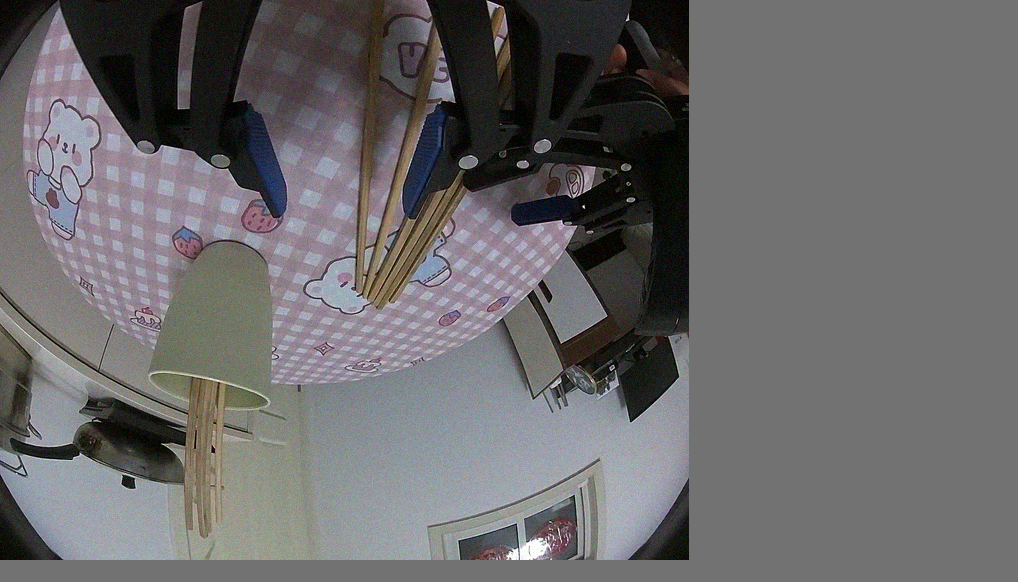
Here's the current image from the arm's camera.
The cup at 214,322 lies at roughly 0.13 m from the camera.
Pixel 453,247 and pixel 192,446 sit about 0.25 m from each other.
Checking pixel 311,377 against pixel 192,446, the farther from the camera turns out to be pixel 311,377.
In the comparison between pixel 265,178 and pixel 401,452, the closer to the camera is pixel 265,178.
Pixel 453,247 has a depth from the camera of 0.21 m.
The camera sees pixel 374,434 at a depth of 1.35 m.
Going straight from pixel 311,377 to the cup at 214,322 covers 0.29 m.
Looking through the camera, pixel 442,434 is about 1.20 m away.
